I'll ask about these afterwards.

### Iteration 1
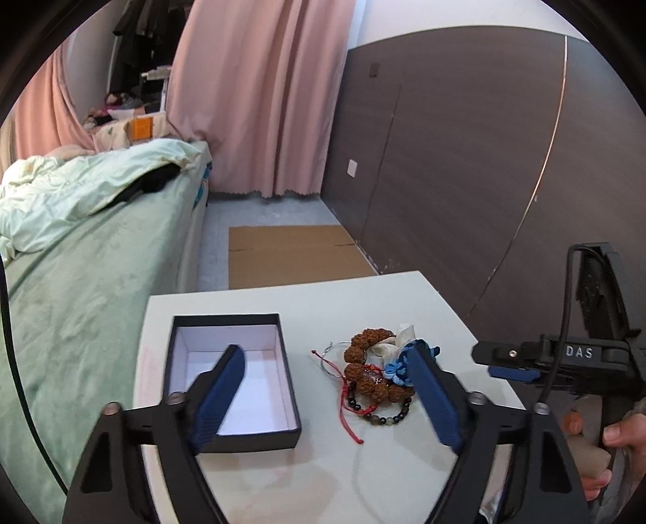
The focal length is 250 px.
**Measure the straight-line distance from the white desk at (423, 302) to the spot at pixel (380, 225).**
around 32.1 inches

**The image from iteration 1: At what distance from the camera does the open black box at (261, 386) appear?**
around 8.9 inches

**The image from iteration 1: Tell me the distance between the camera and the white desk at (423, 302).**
around 14.5 inches


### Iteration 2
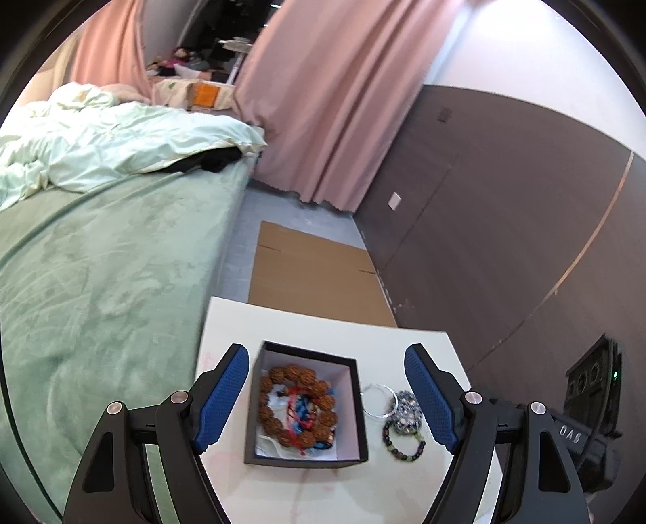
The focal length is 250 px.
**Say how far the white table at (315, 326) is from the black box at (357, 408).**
around 5.9 inches

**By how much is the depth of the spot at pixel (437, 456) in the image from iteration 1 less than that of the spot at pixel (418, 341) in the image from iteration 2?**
9.0 inches


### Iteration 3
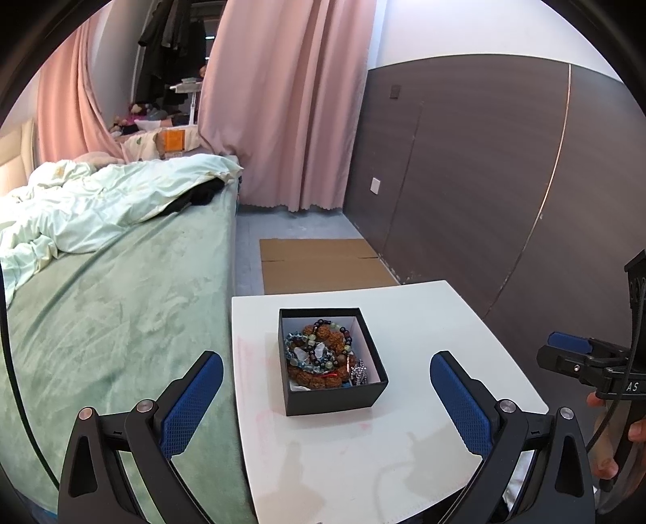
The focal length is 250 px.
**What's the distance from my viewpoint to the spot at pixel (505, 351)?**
around 13.8 inches

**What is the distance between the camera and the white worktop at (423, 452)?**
around 8.6 inches

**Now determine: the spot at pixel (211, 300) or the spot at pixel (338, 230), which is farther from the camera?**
the spot at pixel (338, 230)

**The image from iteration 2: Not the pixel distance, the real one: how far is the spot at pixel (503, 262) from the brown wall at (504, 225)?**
around 5.4 inches

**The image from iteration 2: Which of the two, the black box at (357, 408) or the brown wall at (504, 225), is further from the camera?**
the brown wall

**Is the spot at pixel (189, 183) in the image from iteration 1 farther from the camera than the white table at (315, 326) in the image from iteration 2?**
yes

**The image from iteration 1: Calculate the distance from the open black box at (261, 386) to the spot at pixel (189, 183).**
around 29.0 inches

